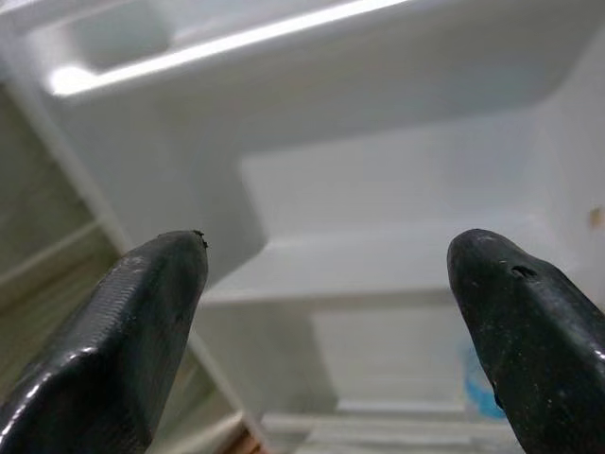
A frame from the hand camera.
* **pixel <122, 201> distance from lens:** 30.7 cm
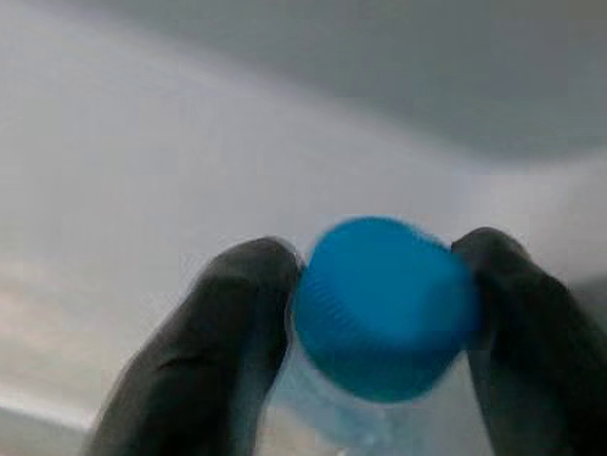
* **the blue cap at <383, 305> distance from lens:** 7.8 cm
